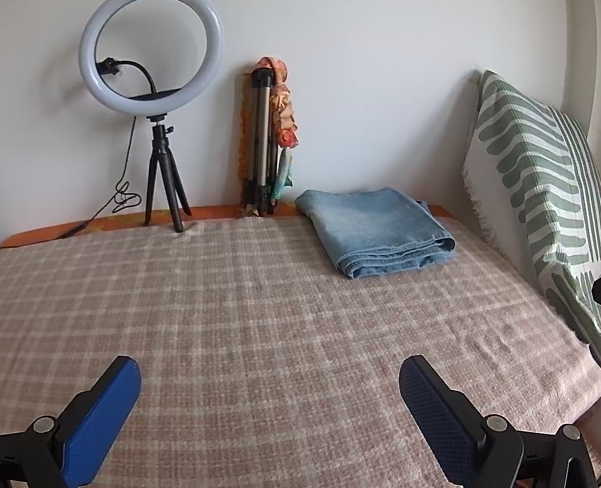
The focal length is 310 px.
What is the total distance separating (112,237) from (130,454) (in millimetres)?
430

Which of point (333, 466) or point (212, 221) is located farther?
point (212, 221)

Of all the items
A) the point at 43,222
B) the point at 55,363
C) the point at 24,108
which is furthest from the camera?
the point at 43,222

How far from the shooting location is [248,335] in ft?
1.163

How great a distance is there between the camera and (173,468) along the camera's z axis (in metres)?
0.202

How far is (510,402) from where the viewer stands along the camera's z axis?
0.284 meters

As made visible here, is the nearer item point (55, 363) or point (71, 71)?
point (55, 363)

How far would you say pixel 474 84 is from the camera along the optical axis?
65.6cm

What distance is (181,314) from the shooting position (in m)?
0.372

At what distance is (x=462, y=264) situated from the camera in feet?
1.812

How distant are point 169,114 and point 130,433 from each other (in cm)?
55.2

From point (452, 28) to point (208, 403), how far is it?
0.895m

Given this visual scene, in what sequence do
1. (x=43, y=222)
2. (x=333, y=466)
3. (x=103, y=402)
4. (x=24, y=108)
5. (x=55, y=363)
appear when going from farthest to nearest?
(x=43, y=222) → (x=24, y=108) → (x=55, y=363) → (x=333, y=466) → (x=103, y=402)

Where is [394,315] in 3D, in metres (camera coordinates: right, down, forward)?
(0.133, 0.098, 0.411)

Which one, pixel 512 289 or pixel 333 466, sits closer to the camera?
pixel 333 466

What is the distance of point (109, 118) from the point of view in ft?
1.667

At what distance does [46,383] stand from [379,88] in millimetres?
792

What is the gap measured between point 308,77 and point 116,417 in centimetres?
64.5

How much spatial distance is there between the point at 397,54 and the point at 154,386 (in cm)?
75.8

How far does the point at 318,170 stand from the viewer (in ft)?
2.271

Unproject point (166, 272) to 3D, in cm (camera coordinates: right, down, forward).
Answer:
(-20.6, 4.3, 44.4)

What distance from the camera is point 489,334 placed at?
38.6 cm

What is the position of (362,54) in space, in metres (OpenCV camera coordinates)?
(0.141, -0.407, 0.570)
